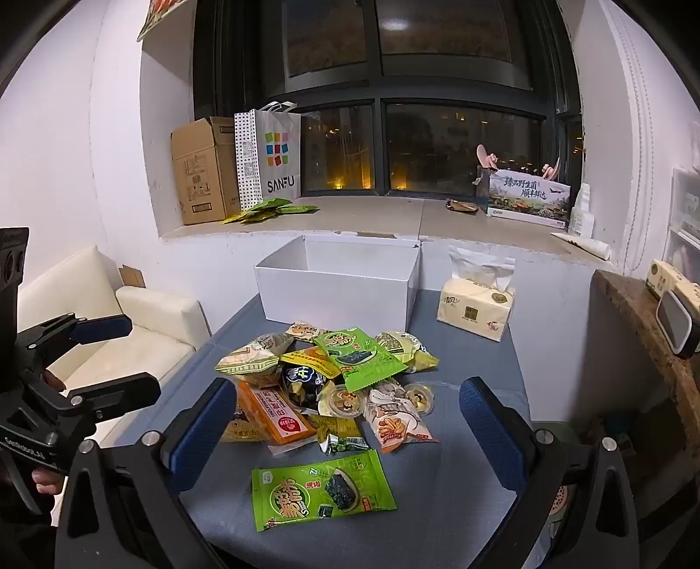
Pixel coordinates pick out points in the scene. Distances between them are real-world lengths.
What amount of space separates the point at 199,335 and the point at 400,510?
0.936 m

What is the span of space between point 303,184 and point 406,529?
1.239 metres

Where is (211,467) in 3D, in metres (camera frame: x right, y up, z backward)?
(-0.165, -0.202, -0.256)

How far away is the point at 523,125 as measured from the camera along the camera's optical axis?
70.2 cm

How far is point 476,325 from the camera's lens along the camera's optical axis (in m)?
0.437

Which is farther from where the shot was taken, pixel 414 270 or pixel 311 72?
pixel 311 72

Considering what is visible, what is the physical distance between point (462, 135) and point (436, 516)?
44.08 inches

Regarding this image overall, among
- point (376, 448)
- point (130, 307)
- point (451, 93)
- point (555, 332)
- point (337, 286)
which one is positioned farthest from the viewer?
point (130, 307)

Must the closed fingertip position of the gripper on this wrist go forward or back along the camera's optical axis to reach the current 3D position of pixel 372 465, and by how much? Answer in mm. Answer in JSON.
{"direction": "forward", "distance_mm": 126}

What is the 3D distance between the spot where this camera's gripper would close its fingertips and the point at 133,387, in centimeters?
11.0

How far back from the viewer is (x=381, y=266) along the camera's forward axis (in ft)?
1.972

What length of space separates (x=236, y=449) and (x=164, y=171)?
0.976m

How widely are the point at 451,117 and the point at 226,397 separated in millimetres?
1122

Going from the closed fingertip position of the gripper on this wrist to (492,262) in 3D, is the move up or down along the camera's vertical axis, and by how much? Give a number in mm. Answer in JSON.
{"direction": "up", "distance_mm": 102}

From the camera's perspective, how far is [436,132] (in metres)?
0.847

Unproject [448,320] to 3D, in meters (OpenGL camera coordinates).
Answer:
(0.192, -0.032, -0.475)

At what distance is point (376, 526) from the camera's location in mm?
198

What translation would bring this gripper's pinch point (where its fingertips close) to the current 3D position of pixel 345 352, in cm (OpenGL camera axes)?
(0.0, -2.7, -20.8)

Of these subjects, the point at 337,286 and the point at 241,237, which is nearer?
the point at 337,286

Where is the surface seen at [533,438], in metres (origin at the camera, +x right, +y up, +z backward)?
(0.059, -0.043, -0.061)

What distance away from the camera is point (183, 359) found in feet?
2.760

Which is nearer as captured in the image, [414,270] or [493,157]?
[414,270]

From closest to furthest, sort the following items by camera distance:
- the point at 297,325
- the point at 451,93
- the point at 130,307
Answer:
1. the point at 297,325
2. the point at 451,93
3. the point at 130,307

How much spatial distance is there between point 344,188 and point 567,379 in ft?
3.665

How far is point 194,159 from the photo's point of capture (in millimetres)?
742

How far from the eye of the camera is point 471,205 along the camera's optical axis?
77.3 cm

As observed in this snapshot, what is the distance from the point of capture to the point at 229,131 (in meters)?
0.747
